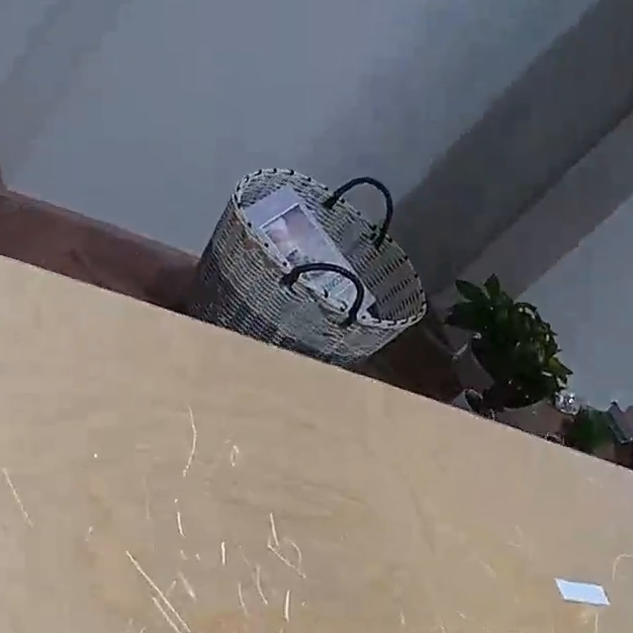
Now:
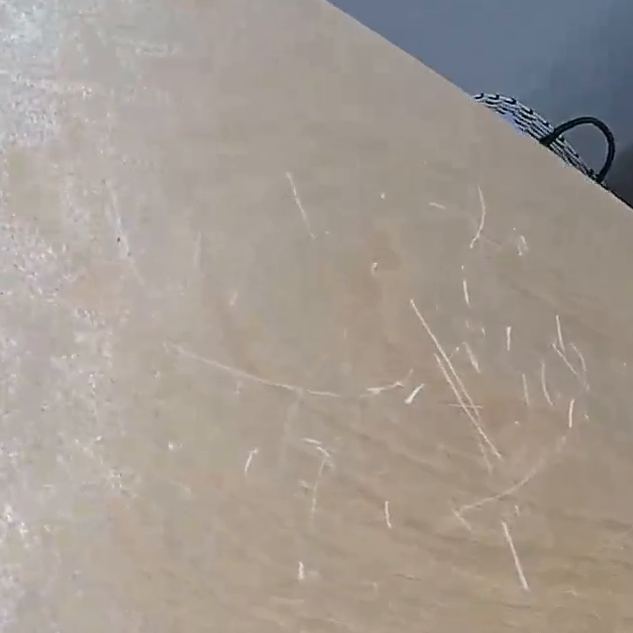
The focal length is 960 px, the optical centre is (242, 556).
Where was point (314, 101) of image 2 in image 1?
[24, 383]
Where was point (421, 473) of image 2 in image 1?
out of view
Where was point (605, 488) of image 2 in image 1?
out of view
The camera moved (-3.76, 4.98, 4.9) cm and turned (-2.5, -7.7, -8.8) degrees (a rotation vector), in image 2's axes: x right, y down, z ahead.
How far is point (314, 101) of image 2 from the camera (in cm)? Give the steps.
Match in image 1: (24, 383)
Lens distortion: too large to triangulate
Estimated depth ~ 25.8 cm
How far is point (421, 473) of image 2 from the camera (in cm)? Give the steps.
Match in image 1: out of view, so can't triangulate
Estimated depth ~ 22.0 cm
